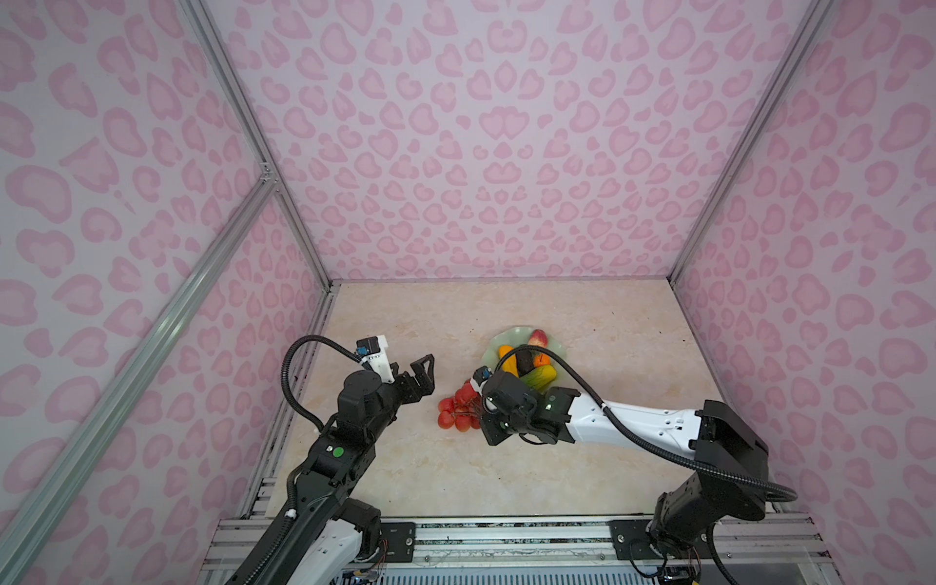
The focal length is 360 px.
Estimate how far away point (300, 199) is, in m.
1.032
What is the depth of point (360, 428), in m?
0.555
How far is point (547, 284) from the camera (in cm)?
122.7
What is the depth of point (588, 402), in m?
0.566
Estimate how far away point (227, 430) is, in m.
0.815
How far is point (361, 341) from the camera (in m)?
0.649
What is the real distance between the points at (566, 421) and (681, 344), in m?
0.684
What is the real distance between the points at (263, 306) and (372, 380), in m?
0.555
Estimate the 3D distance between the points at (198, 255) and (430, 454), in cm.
65.3
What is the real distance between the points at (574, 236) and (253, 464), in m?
1.073
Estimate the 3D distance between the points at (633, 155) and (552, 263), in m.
0.398
